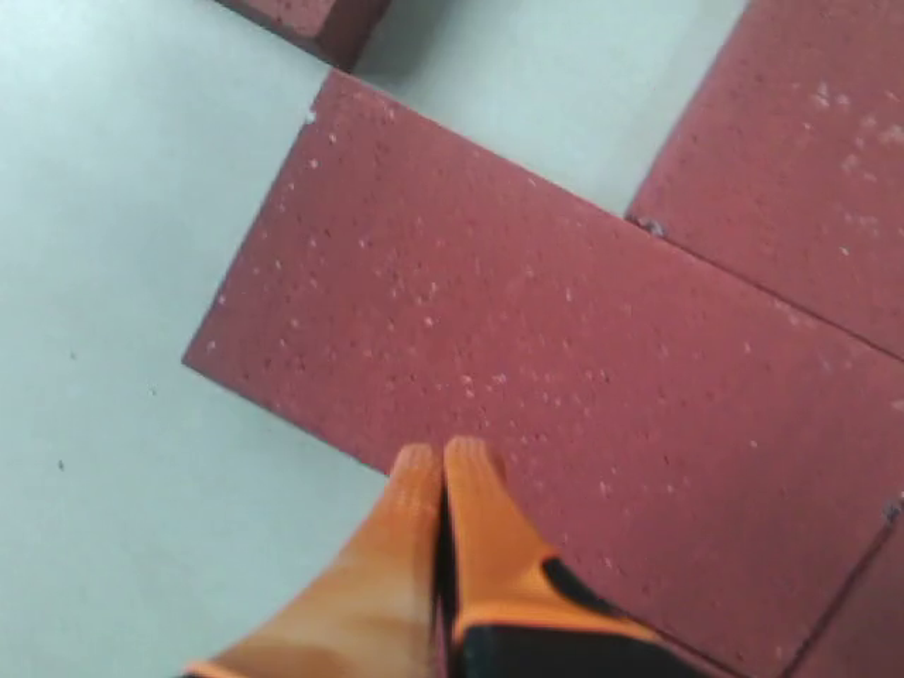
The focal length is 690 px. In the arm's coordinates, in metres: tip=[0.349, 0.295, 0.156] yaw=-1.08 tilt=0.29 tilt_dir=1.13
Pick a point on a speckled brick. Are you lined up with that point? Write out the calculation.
Speckled brick: pixel (565, 367)
Spot straight below the gripper: (504, 358)
Error right in the image ~ 0.021 m
Error up in the image ~ -0.002 m
Image right, in the arm's axes = (cos(yaw), sin(yaw)) = (cos(-1.08), sin(-1.08)) = (0.471, -0.882)
Image up, in the arm's axes = (-sin(yaw), cos(yaw)) = (0.882, 0.471)
Move = error right * image right + error up * image up = 0.021 * (0.471, -0.882) + (-0.002) * (0.882, 0.471) = (0.008, -0.019) m
New position = tip + move = (0.349, 0.295) + (0.008, -0.019) = (0.357, 0.276) m
Distance to move = sqrt(0.008**2 + (-0.019)**2) = 0.021 m
Lined up (within 0.02 m)? 0.021 >= 0.02, so no
